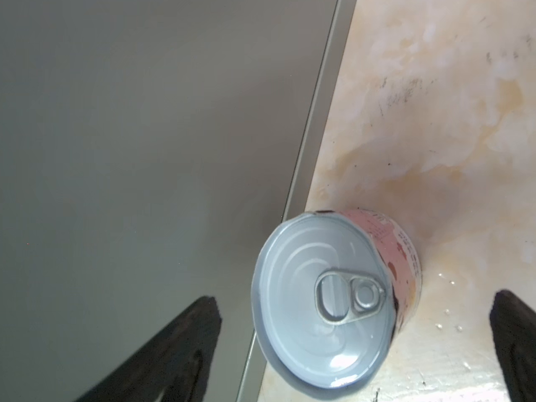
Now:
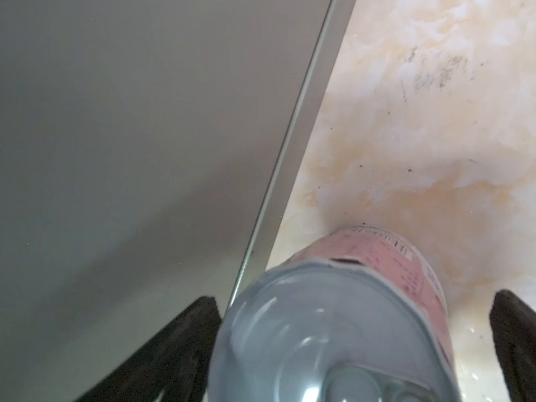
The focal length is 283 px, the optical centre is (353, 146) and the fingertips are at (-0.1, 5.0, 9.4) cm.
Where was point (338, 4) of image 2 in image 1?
[330, 55]
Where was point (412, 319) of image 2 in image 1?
[362, 238]
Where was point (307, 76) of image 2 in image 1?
[312, 107]
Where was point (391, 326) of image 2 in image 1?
[356, 243]
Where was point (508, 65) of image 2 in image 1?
[450, 80]
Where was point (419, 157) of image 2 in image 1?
[395, 154]
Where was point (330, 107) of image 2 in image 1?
[332, 127]
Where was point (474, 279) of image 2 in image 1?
[441, 238]
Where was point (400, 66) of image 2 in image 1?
[376, 92]
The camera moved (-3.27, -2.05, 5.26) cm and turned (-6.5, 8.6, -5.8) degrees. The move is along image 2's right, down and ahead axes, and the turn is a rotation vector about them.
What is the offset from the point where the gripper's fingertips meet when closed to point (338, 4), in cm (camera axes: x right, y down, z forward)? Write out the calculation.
In image 1: (330, 55)
Lens distortion: small
Corrected for the turn = (330, 55) rotated by (6.5, -8.6, 5.8) degrees = (296, 11)
Disparity in x = 296 − 338 = -42 px
Pixels from centre = 296 − 353 = -57 px
Depth = (focal length × move right − pixels from centre × move ahead) ÷ disparity = (283 × (-3.27) − (-57) × 5.26) ÷ (-42) = (-925.41 − (-299.82)) ÷ (-42) = -625.59 ÷ (-42) = 14.9 cm
Right of the camera ≈ -0.8 cm
Down from the camera ≈ -7.0 cm
From the fingertips = (right, down, depth) − fingertips = (-0.8, -7.0, 14.9) − (-0.1, 5.0, 9.4) = (-0.7, -12.0, 5.5) cm
Is that point where the fingertips would close? no
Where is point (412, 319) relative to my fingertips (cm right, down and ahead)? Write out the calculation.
In image 1: (362, 238)
Lens distortion: small
Corrected for the turn = (362, 238) rotated by (6.5, -8.6, 5.8) degrees = (312, 203)
Disparity in y = 203 − 319 = -116 px
Pixels from centre = 203 − 146 = 57 px
Depth = (focal length × move down − pixels from centre × move ahead) ÷ disparity = (283 × (-2.05) − 57 × 5.26) ÷ (-116) = (-580.15 − 299.82) ÷ (-116) = -879.97 ÷ (-116) = 7.6 cm
Right of the camera ≈ 1.6 cm
Down from the camera ≈ 4.4 cm
From the fingertips = (right, down, depth) − fingertips = (1.6, 4.4, 7.6) − (-0.1, 5.0, 9.4) = (1.7, -0.6, -1.8) cm
Is that point where the fingertips would close? maybe
